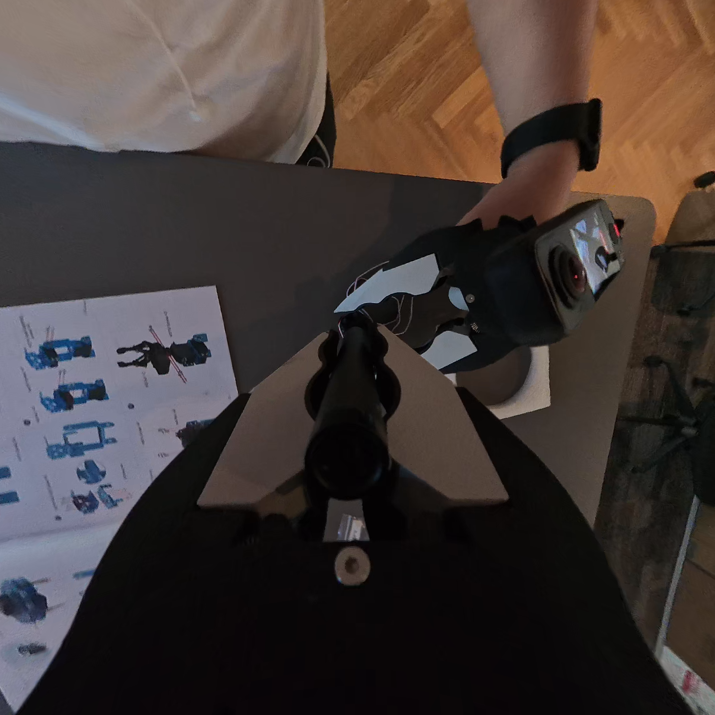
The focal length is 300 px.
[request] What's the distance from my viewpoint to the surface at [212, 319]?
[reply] 0.27 m
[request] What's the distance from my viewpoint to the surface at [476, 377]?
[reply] 0.33 m
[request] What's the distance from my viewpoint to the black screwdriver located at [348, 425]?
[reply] 0.06 m
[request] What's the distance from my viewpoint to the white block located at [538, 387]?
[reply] 0.33 m
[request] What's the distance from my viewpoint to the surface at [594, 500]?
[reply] 0.39 m
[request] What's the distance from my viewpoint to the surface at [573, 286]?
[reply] 0.12 m
